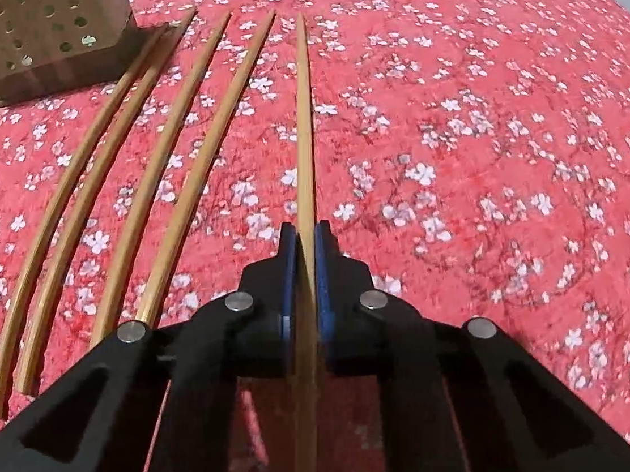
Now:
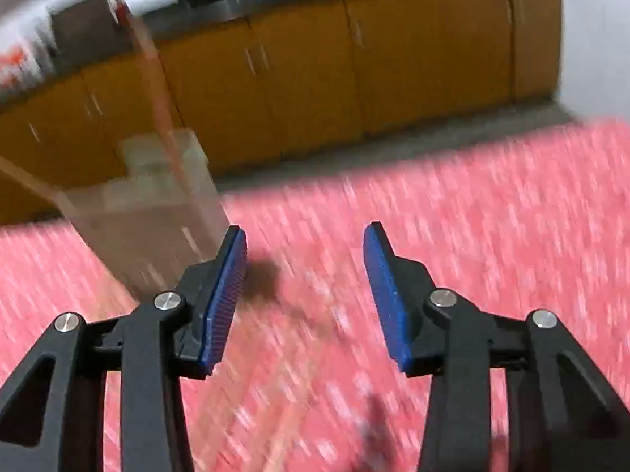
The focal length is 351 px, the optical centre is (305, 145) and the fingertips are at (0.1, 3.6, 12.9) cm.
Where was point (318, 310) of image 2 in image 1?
[226, 78]
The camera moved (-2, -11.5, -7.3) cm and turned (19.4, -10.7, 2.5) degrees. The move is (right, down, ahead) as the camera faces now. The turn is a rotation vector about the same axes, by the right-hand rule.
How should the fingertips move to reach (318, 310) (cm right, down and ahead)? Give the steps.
Same point in image 1: (226, 78)
Lens distortion: too large to triangulate
Depth by eye ≈ 28.2 cm
Right of the camera ≈ 1.1 cm
Down from the camera ≈ 14.5 cm
Offset = (right, down, depth) − fingertips = (1.1, 14.5, 28.2) − (0.1, 3.6, 12.9) = (1.0, 10.9, 15.3) cm
Would closing now pinch that exact spot? no
